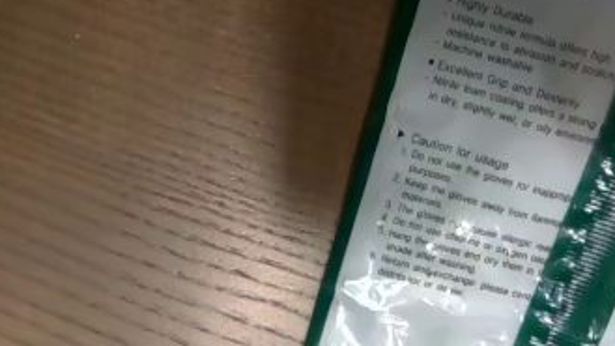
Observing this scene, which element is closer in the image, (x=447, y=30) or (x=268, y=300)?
(x=447, y=30)

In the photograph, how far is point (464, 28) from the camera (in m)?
0.14

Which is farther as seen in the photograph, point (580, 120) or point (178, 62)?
point (178, 62)

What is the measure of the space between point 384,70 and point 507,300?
6.6 cm

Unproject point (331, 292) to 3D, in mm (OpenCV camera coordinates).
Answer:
(7, 32, 159)

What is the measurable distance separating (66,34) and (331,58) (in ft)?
0.23

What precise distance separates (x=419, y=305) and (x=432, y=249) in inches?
0.61

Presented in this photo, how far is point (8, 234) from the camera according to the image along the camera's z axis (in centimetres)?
18.0

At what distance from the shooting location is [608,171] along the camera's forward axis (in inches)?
5.53

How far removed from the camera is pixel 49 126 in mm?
172

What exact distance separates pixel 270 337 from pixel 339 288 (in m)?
0.03

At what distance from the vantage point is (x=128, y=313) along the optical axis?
0.585 feet

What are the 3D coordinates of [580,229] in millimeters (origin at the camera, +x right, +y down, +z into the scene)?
(67, 14, 144)

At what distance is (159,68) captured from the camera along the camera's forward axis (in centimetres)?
16.5

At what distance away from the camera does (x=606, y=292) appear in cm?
14.6

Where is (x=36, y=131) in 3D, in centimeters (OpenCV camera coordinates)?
(-7.5, -1.1, 17.3)

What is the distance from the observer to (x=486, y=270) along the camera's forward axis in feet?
0.49

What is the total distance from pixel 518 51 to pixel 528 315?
0.07m

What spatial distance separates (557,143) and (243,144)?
0.261ft

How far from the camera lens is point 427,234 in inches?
5.97
